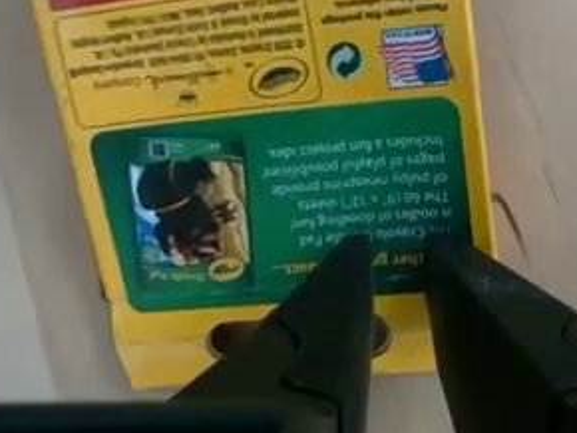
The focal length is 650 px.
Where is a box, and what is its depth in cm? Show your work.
Pixel: (263, 66)
Opposite edges: (61, 108), (474, 67)
Span in pixels = √((474 − 61)² + (108 − 67)²) = 415 px
True span ≈ 6.7 cm
Depth = focal length × true span / span in pixels = 650 × 6.7 / 415 = 10.5 cm
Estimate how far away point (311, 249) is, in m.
0.106
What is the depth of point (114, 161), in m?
0.107
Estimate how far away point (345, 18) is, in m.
0.099
